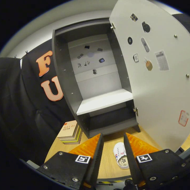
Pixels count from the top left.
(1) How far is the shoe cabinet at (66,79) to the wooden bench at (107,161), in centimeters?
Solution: 59.8 centimeters
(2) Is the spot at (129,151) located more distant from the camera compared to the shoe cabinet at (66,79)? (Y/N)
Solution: N
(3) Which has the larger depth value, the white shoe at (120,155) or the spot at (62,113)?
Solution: the spot at (62,113)
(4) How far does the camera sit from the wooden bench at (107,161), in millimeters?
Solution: 361 millimeters
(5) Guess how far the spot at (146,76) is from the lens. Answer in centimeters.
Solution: 26.9 centimeters
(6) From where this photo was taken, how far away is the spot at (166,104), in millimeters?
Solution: 197 millimeters
